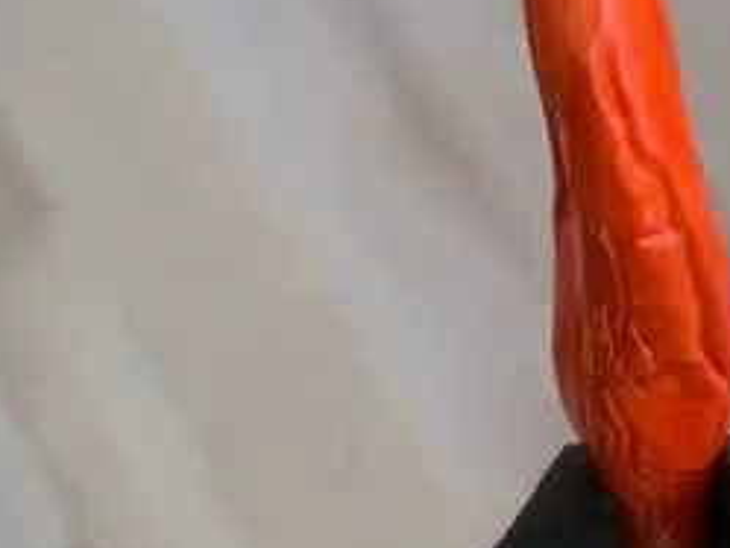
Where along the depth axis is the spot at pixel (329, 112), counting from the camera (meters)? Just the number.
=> 0.217
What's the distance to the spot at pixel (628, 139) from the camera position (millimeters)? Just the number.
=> 86
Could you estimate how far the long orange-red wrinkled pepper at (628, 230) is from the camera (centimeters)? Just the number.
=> 8.6
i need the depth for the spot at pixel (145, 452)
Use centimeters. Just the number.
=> 23.0
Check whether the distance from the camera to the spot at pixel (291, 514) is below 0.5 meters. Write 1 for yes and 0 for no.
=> 1
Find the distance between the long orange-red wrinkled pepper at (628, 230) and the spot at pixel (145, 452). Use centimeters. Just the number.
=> 16.8
